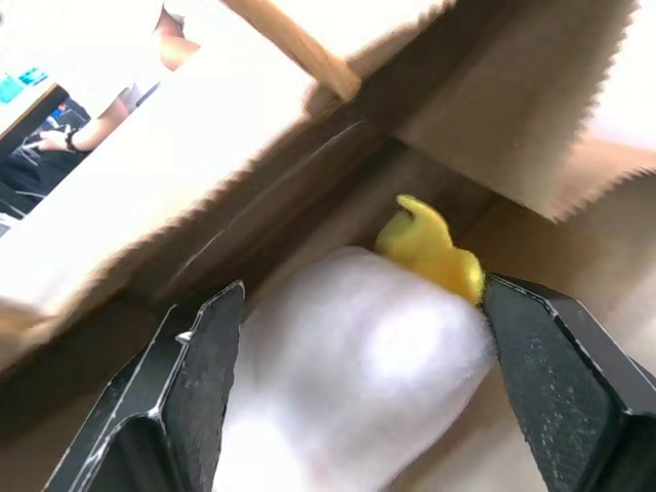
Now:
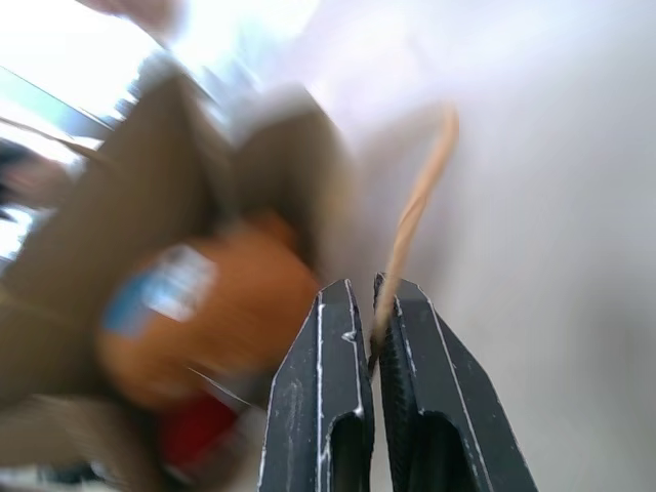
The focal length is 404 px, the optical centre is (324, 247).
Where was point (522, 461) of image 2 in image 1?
on the gripper
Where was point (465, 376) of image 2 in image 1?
on the gripper
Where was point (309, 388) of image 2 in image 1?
on the gripper
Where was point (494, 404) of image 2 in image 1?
on the gripper
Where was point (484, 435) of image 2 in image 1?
on the gripper
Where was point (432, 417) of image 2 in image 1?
on the gripper
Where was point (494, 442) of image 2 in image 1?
on the gripper
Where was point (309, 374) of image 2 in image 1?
on the gripper
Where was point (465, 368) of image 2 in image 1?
on the gripper
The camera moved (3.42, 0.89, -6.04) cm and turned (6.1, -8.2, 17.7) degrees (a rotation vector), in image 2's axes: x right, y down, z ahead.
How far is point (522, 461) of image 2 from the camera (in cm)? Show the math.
Match in image 1: it moves with the camera, so can't triangulate
Depth by eye ≈ 5.4 cm
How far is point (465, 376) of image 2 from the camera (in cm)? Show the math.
Match in image 1: it moves with the camera, so can't triangulate
Depth by eye ≈ 6.3 cm
